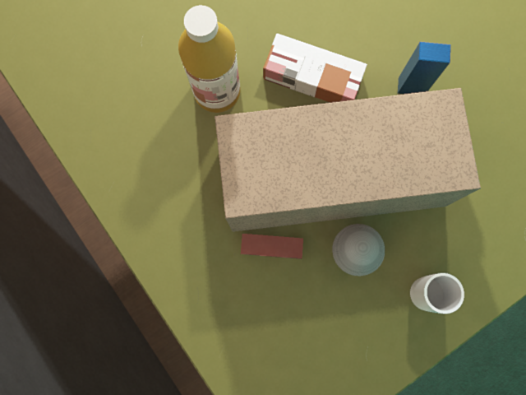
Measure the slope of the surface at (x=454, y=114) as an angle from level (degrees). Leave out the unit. 0
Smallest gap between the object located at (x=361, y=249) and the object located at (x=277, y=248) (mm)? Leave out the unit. 35
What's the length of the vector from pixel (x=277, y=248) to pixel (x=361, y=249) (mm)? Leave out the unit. 99
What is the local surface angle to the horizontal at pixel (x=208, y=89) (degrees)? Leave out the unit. 90
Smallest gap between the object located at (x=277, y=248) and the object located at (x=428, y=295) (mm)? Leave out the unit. 127
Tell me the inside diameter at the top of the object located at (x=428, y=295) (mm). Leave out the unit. 35
